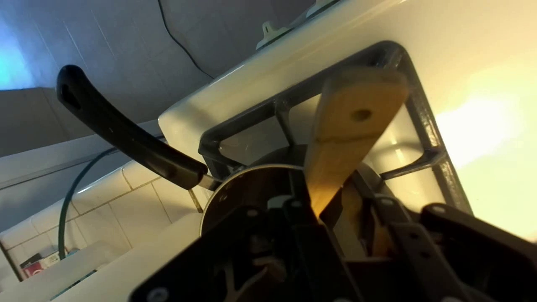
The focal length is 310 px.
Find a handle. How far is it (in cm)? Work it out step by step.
Pixel: (162, 160)
Opposite edges: (58, 77), (196, 184)
Size in the image = √((196 − 58)² + (184 − 77)²) = 175 px
Real size ≈ 15.2 cm
Depth = focal length × real size ÷ size in the image = 310 × 15.2 ÷ 175 = 26.9 cm
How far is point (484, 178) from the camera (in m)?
0.29
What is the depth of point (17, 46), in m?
2.10
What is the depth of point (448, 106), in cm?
28.7
